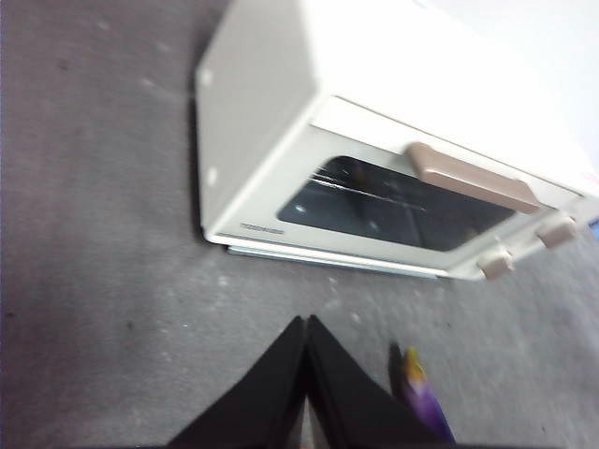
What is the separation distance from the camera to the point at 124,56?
0.46 m

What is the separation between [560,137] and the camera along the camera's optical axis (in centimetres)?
41.9

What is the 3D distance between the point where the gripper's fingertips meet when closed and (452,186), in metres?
0.20

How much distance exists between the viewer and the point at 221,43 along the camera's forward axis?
39.6cm

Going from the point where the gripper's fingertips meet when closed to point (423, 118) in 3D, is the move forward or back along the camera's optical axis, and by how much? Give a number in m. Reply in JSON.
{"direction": "forward", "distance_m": 0.147}

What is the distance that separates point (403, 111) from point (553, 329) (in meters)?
0.55

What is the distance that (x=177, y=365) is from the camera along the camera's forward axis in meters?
0.32

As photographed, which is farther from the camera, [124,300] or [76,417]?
[124,300]

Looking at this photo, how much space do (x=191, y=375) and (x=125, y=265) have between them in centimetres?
10.0

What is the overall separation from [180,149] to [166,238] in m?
0.11

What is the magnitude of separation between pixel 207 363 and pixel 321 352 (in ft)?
0.85

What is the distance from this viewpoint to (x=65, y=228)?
0.33m

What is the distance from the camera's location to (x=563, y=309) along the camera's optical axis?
70.0cm

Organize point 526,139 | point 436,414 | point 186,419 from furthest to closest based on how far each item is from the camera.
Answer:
point 436,414, point 526,139, point 186,419

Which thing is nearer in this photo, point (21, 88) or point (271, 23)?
point (271, 23)

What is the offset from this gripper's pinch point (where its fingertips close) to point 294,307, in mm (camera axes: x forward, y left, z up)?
(280, 13, -49)

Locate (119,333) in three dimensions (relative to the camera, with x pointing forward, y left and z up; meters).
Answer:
(0.305, 0.134, -0.077)

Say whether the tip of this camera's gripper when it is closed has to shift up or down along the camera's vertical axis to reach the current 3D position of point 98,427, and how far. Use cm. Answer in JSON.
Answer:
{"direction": "down", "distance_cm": 9.8}

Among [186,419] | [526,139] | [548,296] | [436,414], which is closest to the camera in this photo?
[186,419]

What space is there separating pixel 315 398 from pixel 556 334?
0.67 m

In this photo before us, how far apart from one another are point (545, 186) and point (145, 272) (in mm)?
341

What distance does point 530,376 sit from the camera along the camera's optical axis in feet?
1.80

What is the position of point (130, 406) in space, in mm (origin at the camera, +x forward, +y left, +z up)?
(285, 117, -121)

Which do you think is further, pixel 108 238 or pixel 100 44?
pixel 100 44

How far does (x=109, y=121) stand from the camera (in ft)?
1.32

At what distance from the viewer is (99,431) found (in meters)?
0.27

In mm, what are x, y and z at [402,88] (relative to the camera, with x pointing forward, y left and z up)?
(276, -62, 89)
